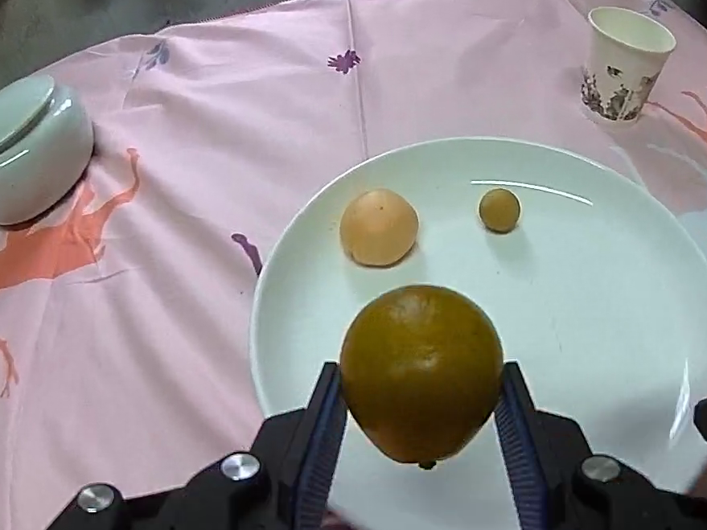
Suppose the image were accidentally flipped horizontally. Would the paper cup then show up to the right or left of the small yellow-green fruit at (499, 208)?
Answer:
Left.
Does reaching the paper cup with the camera take a longer move than reaching the green-brown round fruit at (421, 371)?
Answer:
Yes.
Of the green-brown round fruit at (421, 371) and the pale orange fruit at (379, 227), is the pale orange fruit at (379, 227) the one that isn't nearer the camera?
Answer:
Yes.
Would pushing the pale orange fruit at (379, 227) to the right, as seen from the camera, move it toward the paper cup?
Answer:
Yes.
